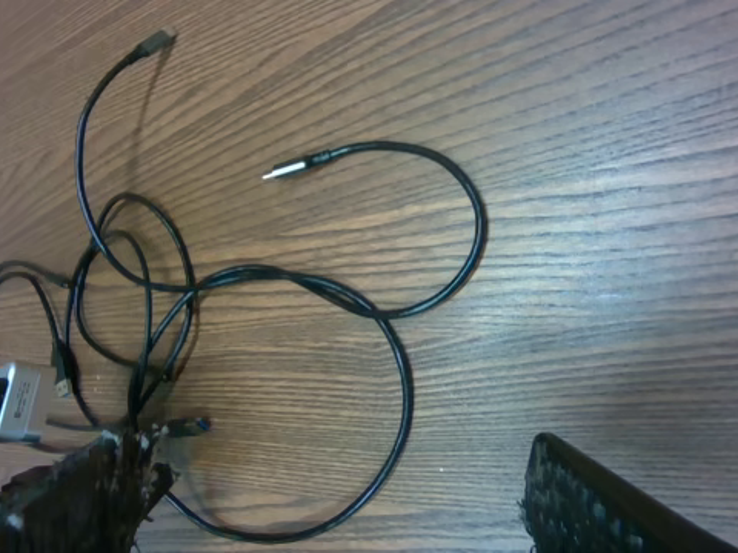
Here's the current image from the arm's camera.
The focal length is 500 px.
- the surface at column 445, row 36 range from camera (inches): 11
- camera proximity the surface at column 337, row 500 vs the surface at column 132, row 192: surface at column 337, row 500
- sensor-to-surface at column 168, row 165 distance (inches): 14
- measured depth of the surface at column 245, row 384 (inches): 13
